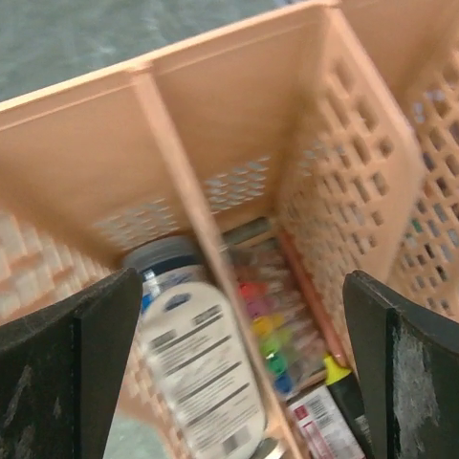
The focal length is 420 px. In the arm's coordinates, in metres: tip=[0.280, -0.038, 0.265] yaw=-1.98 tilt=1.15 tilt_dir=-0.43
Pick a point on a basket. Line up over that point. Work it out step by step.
Basket: at (242, 126)
Spot straight below the gripper: (241, 320)
Gap right in the image ≈ 0.000 m
Gap up in the image ≈ 0.099 m
Image right, in the arm's axes = (cos(yaw), sin(yaw)) = (cos(-1.98), sin(-1.98)) = (-0.398, -0.917)
Image up, in the arm's axes = (-sin(yaw), cos(yaw)) = (0.917, -0.398)
Move = gap right × image right + gap up × image up = 0.000 × (-0.398, -0.917) + 0.099 × (0.917, -0.398) = (0.091, -0.039) m
Target = tip + move = (0.280, -0.038) + (0.091, -0.039) = (0.371, -0.077) m
Length of the move = √(0.091² + (-0.039)²) = 0.099 m
Lined up already (within 0.02 m)? 0.099 ≥ 0.02, so no
